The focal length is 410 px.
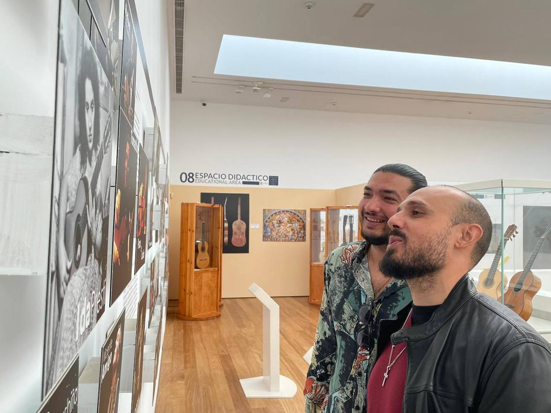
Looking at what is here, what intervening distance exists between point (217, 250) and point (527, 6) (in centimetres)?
645

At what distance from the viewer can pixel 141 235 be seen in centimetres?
152

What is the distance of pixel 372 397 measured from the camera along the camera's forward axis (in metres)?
1.52

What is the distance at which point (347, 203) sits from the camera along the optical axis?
9664 mm

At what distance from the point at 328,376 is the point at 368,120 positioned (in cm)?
958

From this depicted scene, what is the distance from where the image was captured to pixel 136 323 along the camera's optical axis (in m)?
1.31

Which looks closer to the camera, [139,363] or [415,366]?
[415,366]

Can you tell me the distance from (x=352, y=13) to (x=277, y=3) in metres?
1.06

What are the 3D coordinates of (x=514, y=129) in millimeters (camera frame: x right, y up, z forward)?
(6783, 2188, 11616)

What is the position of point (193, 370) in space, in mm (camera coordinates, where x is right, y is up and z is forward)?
(-1042, -2076, 5163)

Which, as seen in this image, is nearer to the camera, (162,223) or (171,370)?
(162,223)

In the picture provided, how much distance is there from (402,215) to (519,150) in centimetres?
1210

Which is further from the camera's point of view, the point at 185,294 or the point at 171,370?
the point at 185,294

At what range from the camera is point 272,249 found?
1029cm

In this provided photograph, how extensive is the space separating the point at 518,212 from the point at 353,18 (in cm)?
344

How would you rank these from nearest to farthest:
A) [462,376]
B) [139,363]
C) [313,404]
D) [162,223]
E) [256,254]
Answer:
[462,376] < [139,363] < [313,404] < [162,223] < [256,254]

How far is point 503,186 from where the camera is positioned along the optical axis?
4240 millimetres

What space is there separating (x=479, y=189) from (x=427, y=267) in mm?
3599

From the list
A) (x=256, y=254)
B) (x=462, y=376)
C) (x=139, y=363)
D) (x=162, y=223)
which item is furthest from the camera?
(x=256, y=254)

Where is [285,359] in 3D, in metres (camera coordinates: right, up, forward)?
(0.14, -2.14, 5.70)

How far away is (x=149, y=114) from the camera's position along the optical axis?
2.07 meters

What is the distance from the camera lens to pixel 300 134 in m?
10.5

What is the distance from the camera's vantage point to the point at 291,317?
8206 mm
